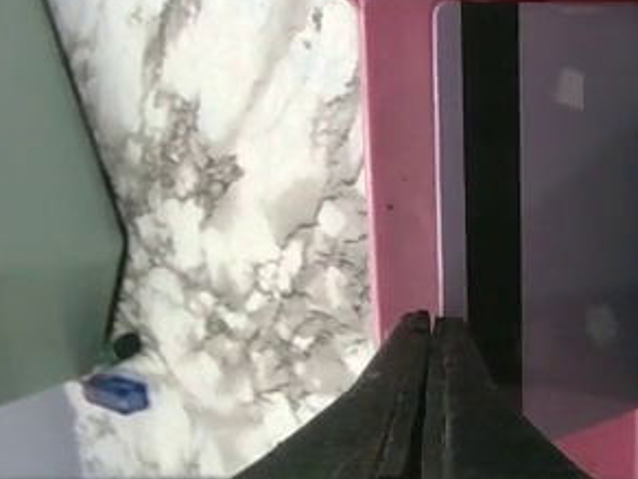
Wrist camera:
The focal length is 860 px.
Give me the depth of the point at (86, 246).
Around 56.8 cm
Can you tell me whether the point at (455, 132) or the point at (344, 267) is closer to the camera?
The point at (455, 132)
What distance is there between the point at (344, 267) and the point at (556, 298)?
Around 17.1 cm
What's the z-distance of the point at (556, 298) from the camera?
Around 15.6 cm
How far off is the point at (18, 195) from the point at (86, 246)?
Around 5.0 cm
